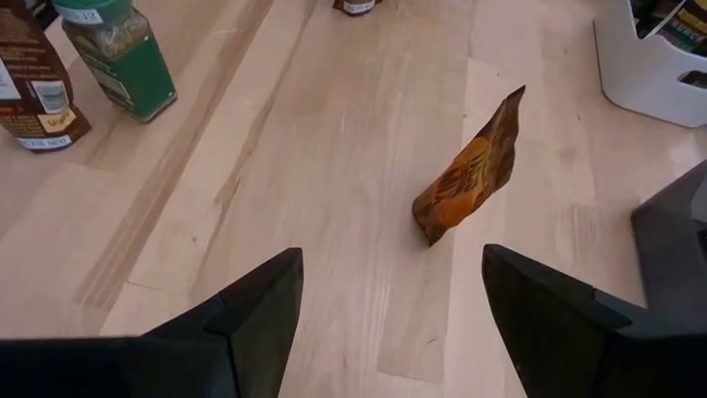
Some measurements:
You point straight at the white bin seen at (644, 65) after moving 11.5 in right and 2.3 in up.
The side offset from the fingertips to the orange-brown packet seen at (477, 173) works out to 2.8 in right.
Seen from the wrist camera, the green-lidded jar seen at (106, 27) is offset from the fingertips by 6.9 in left.
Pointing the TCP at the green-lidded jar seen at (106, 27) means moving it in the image up.
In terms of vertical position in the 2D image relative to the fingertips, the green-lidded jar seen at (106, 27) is further up.
